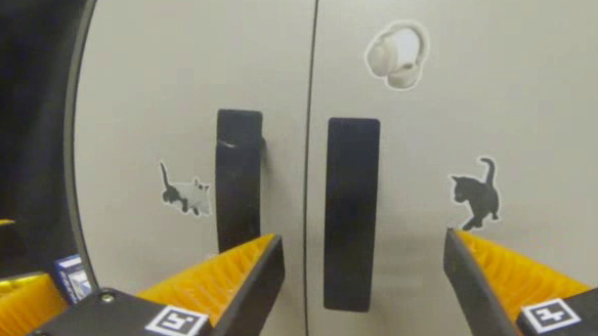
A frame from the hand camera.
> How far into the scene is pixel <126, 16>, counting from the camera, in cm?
I'd say 25.0 centimetres.
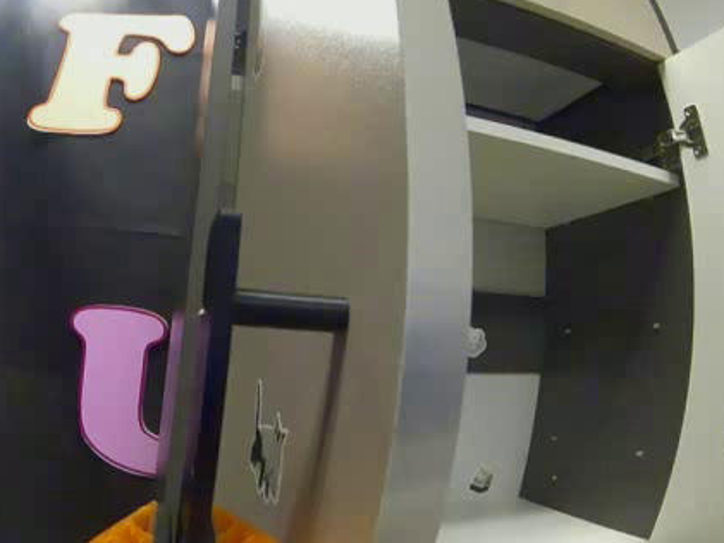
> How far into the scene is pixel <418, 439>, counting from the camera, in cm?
I'd say 9.7 centimetres.
